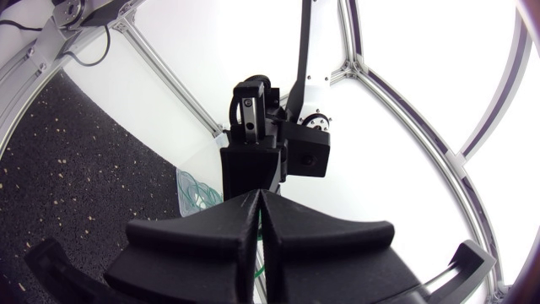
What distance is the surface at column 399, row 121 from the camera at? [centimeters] approx. 65.2cm
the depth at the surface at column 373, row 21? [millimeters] approx. 545mm
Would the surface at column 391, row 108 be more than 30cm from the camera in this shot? yes
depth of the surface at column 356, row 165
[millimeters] approx. 642mm
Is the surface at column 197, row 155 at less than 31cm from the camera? no
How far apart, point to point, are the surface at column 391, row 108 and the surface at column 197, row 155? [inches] approx. 30.2in
